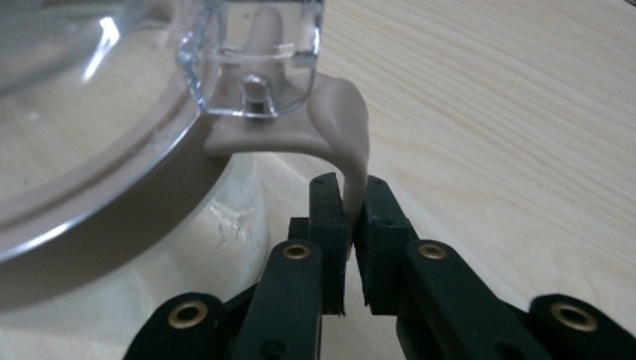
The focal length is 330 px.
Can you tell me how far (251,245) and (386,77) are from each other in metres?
0.13

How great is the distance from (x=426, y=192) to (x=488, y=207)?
0.094ft

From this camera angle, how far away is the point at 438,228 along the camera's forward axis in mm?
143

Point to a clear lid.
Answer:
[89,150]

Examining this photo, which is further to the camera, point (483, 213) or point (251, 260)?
point (483, 213)

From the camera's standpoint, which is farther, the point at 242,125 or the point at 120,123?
the point at 120,123

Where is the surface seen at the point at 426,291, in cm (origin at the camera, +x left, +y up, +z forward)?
(-2.0, -2.1, 6.0)

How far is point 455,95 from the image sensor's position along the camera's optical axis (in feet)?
0.61

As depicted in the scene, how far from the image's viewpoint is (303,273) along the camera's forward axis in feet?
0.21

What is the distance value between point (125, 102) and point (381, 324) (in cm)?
16.5

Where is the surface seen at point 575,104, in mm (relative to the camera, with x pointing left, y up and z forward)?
(-149, 44, 187)

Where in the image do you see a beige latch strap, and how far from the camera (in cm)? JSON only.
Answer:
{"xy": [345, 128], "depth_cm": 7.5}

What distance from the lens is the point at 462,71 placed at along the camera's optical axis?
19.7cm

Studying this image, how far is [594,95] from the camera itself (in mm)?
192

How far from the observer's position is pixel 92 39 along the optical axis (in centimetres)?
19.2

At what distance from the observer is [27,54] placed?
0.18 meters

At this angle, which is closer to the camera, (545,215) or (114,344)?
(114,344)

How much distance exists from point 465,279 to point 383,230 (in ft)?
0.07

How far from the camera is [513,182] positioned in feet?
0.52
